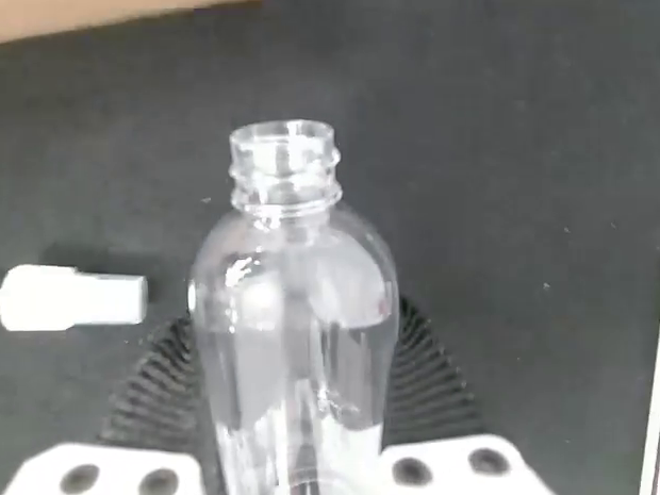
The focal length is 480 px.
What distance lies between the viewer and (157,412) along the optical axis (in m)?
0.089

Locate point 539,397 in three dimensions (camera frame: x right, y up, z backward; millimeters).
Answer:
(93, -67, -219)

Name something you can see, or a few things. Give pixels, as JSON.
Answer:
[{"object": "empty uncapped bottle", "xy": [293, 258]}]

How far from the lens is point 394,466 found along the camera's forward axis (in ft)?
0.254

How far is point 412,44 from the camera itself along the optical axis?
170 mm

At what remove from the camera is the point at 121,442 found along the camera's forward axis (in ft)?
0.271

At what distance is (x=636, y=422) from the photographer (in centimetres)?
22.9

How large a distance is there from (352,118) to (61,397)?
0.513ft

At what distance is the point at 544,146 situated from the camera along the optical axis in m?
0.187

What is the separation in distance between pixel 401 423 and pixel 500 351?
0.450 ft

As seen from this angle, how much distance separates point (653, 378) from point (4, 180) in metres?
0.278

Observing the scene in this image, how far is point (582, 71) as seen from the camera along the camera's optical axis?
18.1 cm

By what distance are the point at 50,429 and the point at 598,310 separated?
0.232 m

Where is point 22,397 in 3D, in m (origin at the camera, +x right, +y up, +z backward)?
(-0.120, -0.059, -0.188)

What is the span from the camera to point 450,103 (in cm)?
17.8
